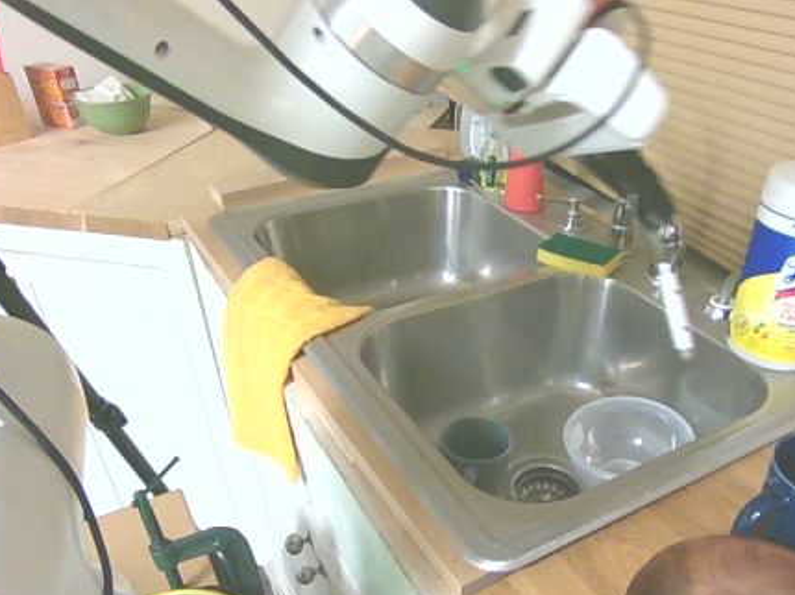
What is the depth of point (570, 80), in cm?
46.9
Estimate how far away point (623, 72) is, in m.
0.474
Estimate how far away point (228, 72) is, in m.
0.409
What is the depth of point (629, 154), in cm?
57.7
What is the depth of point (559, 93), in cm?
47.6
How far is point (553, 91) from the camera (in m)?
0.478
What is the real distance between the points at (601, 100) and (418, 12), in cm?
13.8
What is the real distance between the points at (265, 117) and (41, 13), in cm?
12.1
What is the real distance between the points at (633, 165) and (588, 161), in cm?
3.7
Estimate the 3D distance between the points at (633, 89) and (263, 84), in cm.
23.7
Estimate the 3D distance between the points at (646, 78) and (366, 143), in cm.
19.1
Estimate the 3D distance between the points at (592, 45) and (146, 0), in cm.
26.5
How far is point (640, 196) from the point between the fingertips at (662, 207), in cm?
3.5
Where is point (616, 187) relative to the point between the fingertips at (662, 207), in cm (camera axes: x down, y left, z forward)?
-1.4, 4.2, -1.1
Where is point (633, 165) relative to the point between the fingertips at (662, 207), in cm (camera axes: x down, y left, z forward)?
-2.4, 3.4, -3.9
